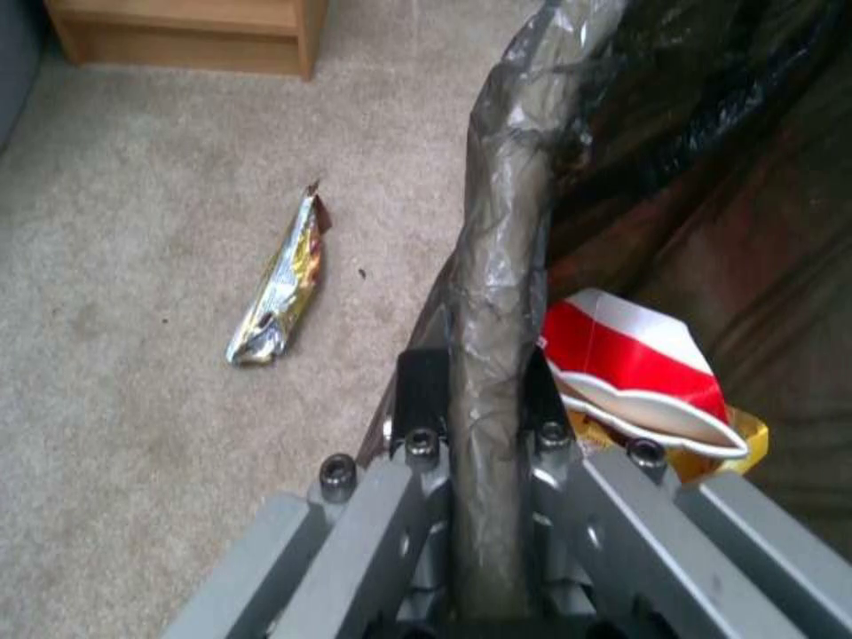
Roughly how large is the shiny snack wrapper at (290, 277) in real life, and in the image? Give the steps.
Real size ≈ 18.9 cm
Edge pixels: (249, 363), (325, 207)
Size in pixels = √((325 - 249)² + (363 - 207)²) = 174 px
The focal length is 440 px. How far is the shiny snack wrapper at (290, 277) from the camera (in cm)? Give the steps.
Distance = focal length × real size / size in pixels = 440 × 18.9 / 174 = 47.8 cm
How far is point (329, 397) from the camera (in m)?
0.44
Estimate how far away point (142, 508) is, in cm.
37.3
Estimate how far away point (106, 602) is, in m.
0.34
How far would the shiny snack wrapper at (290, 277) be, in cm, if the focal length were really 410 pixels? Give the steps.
Distance = focal length × real size / size in pixels = 410 × 18.9 / 174 = 44.5 cm
